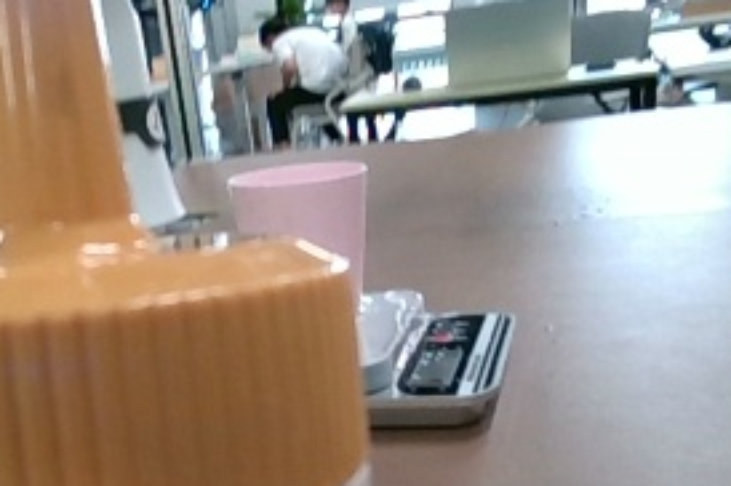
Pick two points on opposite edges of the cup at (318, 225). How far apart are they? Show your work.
Actual size ~ 6.9 cm
Edge pixels: (237, 222), (365, 227)
Size in the image = sqrt((365 - 237)**2 + (227 - 222)**2) = 128 px
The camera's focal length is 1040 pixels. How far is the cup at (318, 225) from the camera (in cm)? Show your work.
Distance from the camera = focal length * actual size / size in the image = 1040 * 6.9 / 128 = 56.1 cm
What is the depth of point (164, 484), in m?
0.078
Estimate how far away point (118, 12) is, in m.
1.100
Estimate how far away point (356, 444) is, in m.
0.091
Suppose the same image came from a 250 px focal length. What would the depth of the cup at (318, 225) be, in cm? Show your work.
Distance from the camera = focal length * actual size / size in the image = 250 * 6.9 / 128 = 13.5 cm
